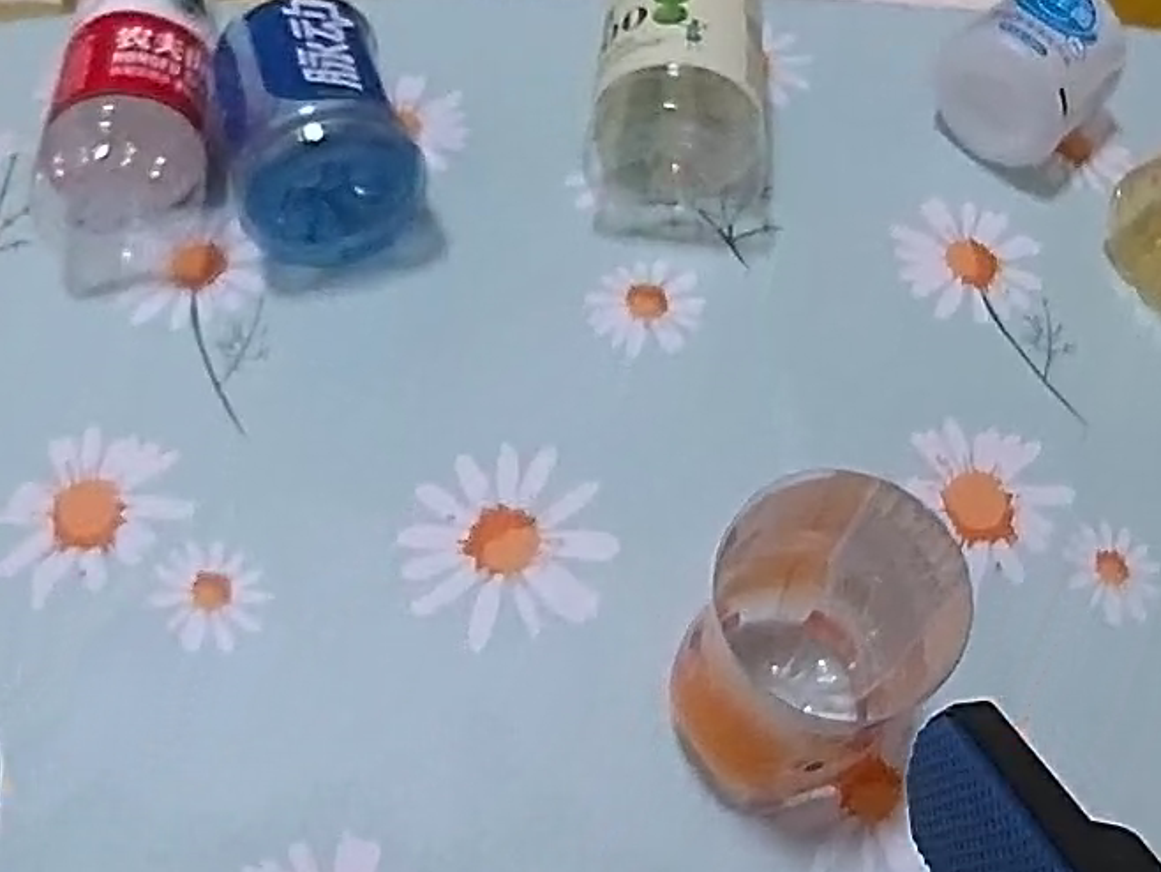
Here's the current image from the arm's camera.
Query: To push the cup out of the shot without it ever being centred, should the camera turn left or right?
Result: left
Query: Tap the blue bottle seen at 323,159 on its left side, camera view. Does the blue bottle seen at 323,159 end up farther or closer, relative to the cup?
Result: closer
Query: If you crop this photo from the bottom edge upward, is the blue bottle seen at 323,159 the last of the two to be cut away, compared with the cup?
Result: yes
